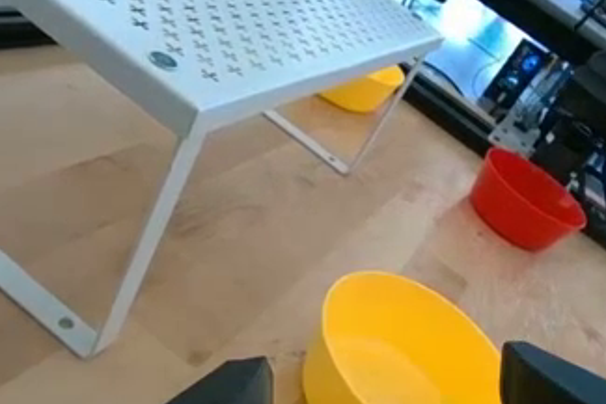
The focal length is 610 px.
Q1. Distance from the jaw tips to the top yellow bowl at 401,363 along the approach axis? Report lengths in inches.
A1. 8.8 in.

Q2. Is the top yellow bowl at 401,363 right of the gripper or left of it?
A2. Right.

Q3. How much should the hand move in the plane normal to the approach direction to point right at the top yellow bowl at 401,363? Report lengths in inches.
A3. Right by 1.4 in, down by 5.0 in.

